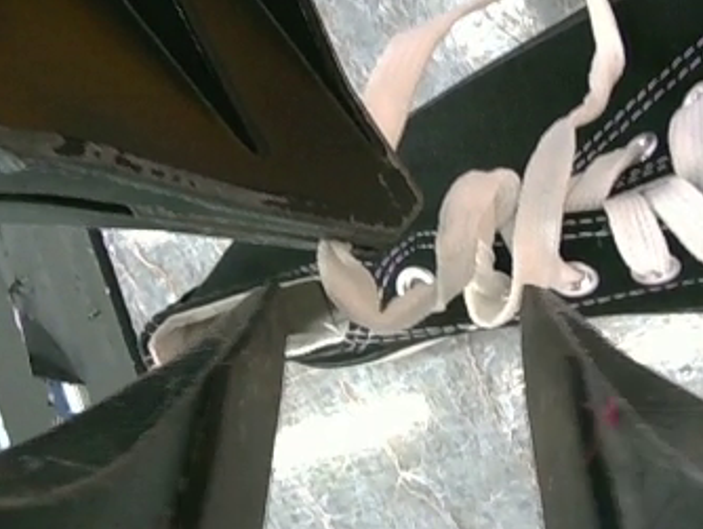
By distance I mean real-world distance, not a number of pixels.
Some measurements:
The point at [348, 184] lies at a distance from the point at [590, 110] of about 57 mm.
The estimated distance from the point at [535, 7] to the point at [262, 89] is 117 mm.
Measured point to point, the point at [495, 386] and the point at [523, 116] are 95 mm apart.
